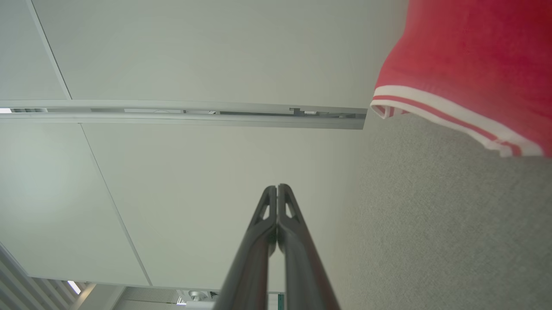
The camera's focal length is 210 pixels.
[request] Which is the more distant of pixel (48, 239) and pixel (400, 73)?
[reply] pixel (48, 239)
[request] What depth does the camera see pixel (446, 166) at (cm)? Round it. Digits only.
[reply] 19
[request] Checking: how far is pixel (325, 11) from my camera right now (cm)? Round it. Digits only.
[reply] 56
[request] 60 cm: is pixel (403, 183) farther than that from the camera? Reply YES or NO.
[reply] NO.
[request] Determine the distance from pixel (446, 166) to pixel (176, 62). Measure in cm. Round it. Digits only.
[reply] 74
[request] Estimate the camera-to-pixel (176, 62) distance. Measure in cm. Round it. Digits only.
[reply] 65
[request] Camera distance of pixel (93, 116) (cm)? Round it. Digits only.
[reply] 75
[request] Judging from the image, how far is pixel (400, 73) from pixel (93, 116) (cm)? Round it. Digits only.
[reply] 96
